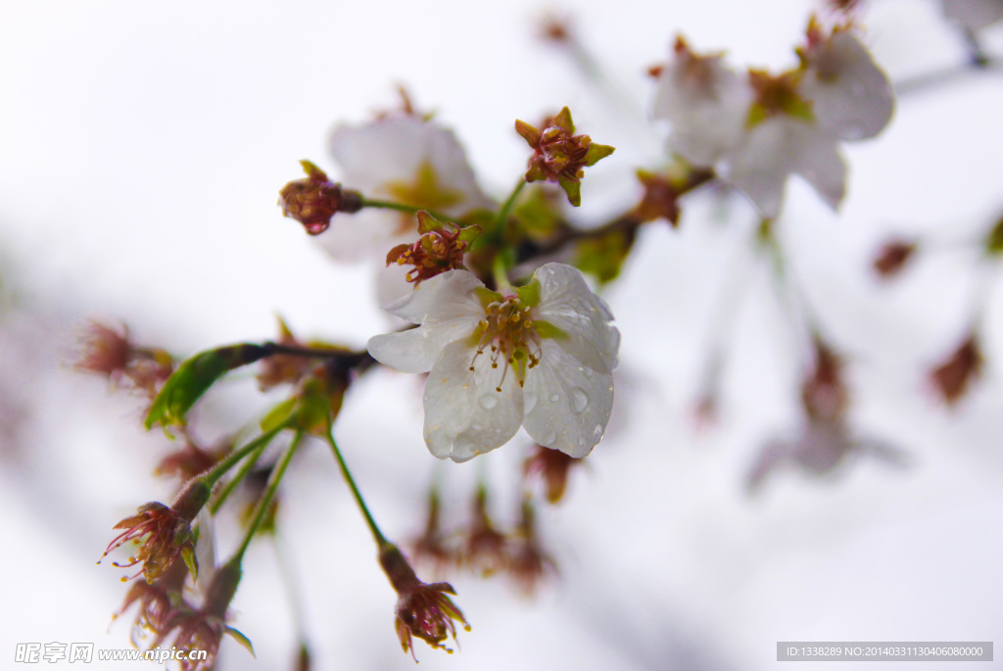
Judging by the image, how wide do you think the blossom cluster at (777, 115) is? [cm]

3 cm

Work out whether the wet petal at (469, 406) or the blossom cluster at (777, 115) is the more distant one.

The blossom cluster, by depth.

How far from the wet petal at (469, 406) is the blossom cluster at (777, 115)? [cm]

Just about 6 cm.

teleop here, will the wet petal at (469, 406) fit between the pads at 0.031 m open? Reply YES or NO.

YES

